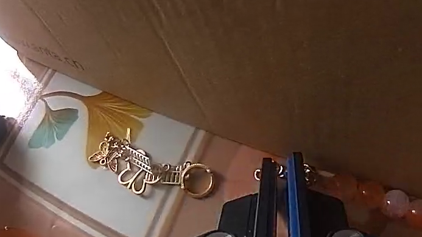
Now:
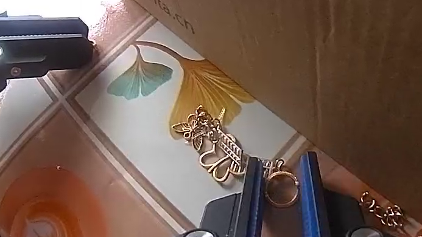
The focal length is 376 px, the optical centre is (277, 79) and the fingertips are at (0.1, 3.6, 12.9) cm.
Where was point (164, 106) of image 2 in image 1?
[78, 144]
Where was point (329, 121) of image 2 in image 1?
[208, 103]
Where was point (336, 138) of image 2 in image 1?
[221, 117]
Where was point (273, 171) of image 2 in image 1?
[184, 169]
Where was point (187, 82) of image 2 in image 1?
[92, 116]
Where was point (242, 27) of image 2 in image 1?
[108, 48]
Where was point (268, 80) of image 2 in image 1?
[150, 87]
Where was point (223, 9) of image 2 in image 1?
[88, 38]
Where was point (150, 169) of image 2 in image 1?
[81, 202]
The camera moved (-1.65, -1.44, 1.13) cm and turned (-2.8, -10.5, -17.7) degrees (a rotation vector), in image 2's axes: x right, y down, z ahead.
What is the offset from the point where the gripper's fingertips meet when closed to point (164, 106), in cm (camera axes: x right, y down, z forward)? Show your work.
In image 1: (78, 144)
Lens distortion: significant, but it mostly cancels in the depth
With the camera's turn undone = (78, 144) rotated by (2.8, 10.5, 17.7) degrees = (152, 73)
Disparity in y = 73 - 106 = -33 px
Pixels from centre = 73 - 79 = -6 px
Depth = (focal length * move down - pixels from centre * move ahead) / disparity = (376 * (-1.44) - (-6) * 1.13) / (-33) = (-541.44 - (-6.78)) / (-33) = -534.66 / (-33) = 16.2 cm
Right of the camera = (x - centre x) * depth / focal length = (164 - 277) * 16.2 / 376 = -4.9 cm
Down from the camera = (y - centre y) * depth / focal length = (106 - 79) * 16.2 / 376 = 1.2 cm
Offset = (right, down, depth) - fingertips = (-4.9, 1.2, 16.2) - (0.1, 3.6, 12.9) = (-5.0, -2.4, 3.3) cm
Between the fingers? no
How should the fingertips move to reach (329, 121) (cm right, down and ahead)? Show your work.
In image 1: (208, 103)
Lens distortion: small
With the camera's turn undone = (208, 103) rotated by (2.8, 10.5, 17.7) degrees = (275, 73)
Disparity in x = 275 - 329 = -54 px
Pixels from centre = 275 - 277 = -2 px
Depth = (focal length * move right - pixels from centre * move ahead) / disparity = (376 * (-1.65) - (-2) * 1.13) / (-54) = (-620.4 - (-2.26)) / (-54) = -618.14 / (-54) = 11.4 cm
Right of the camera = (x - centre x) * depth / focal length = (329 - 277) * 11.4 / 376 = 1.6 cm
Down from the camera = (y - centre y) * depth / focal length = (121 - 79) * 11.4 / 376 = 1.3 cm
Offset = (right, down, depth) - fingertips = (1.6, 1.3, 11.4) - (0.1, 3.6, 12.9) = (1.5, -2.3, -1.5) cm
Between the fingers? no
